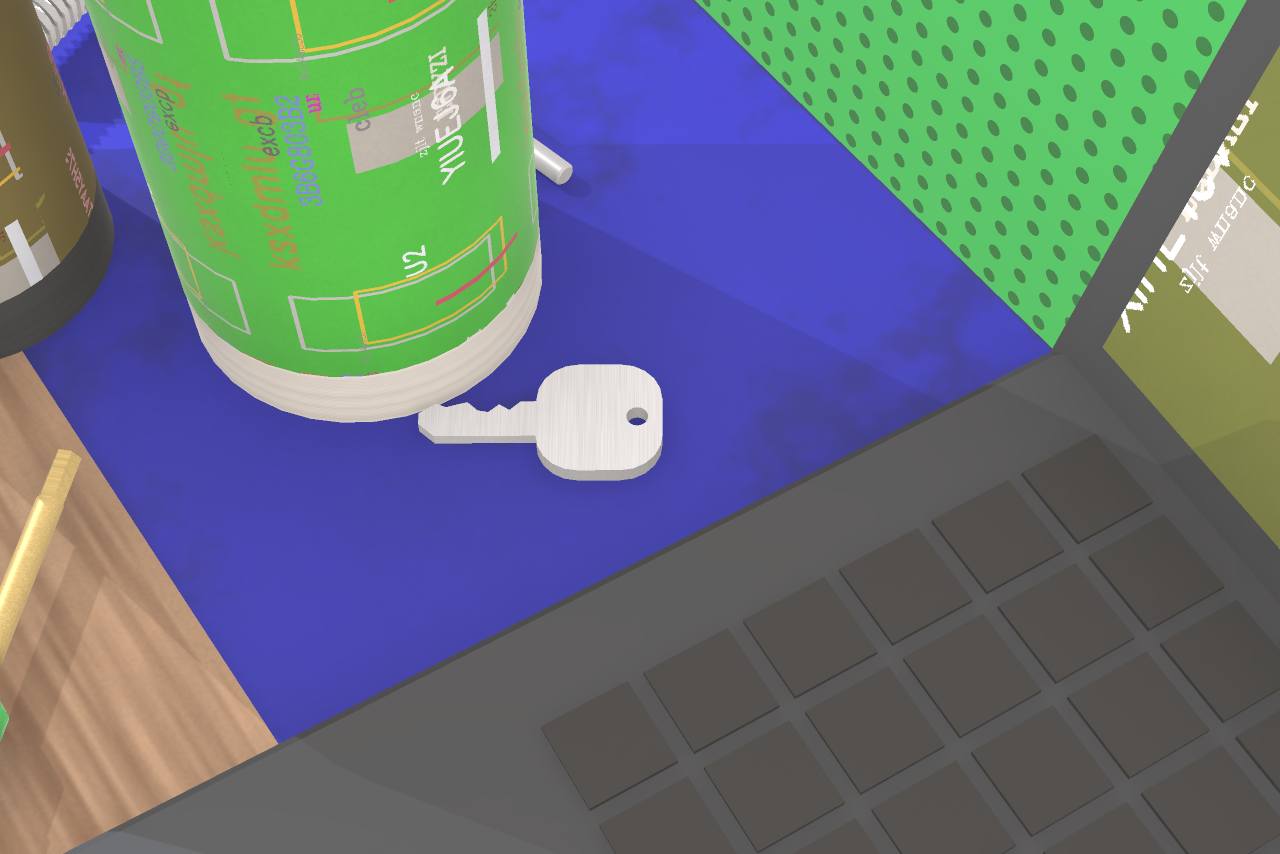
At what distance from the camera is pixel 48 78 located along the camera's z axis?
0.327 meters

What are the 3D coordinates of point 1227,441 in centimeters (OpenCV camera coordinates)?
(9.8, 0.2, 30.9)

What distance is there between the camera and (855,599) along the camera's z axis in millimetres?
310

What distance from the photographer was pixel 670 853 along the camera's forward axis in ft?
0.936

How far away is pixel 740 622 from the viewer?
1.011 ft

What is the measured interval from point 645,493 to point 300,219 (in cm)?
8.2

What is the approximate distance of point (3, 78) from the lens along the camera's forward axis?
1.018 ft

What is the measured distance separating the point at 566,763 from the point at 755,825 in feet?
0.102

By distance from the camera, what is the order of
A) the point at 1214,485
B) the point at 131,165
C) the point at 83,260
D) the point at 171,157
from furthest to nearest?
the point at 131,165
the point at 83,260
the point at 1214,485
the point at 171,157

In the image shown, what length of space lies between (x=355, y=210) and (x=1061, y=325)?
533mm

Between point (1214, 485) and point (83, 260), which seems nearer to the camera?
point (1214, 485)

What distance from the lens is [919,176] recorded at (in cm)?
81.6

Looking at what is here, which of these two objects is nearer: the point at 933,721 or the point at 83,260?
the point at 933,721

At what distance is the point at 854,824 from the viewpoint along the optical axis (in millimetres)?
288

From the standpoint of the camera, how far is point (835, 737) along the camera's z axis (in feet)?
0.971

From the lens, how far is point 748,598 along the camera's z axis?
31.1cm

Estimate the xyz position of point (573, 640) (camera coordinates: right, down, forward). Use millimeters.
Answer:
(-11, 35, 306)

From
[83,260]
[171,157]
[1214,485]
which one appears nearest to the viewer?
[171,157]

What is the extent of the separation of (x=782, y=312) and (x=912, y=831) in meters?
0.112

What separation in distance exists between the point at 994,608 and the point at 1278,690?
0.047m

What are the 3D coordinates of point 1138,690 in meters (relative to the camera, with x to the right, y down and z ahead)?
(0.080, 0.043, 0.300)

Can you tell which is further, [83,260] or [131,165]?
[131,165]

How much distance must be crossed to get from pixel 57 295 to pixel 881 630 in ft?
0.546
